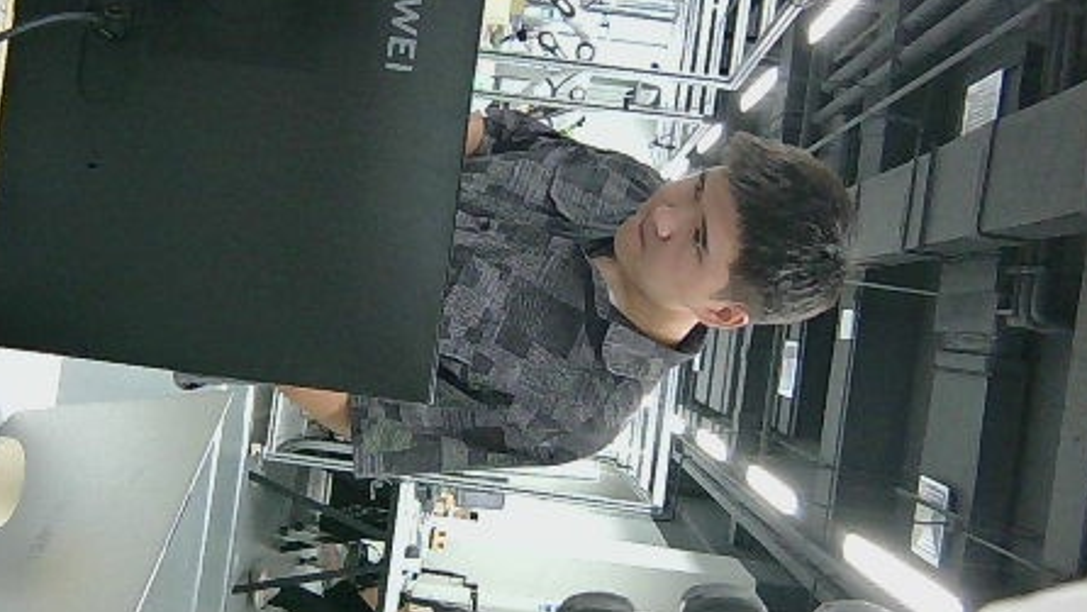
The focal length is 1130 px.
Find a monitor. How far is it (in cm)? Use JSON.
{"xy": [227, 171], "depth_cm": 76.0}
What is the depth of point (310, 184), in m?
0.755
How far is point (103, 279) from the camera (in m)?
0.774
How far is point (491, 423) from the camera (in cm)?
115.9
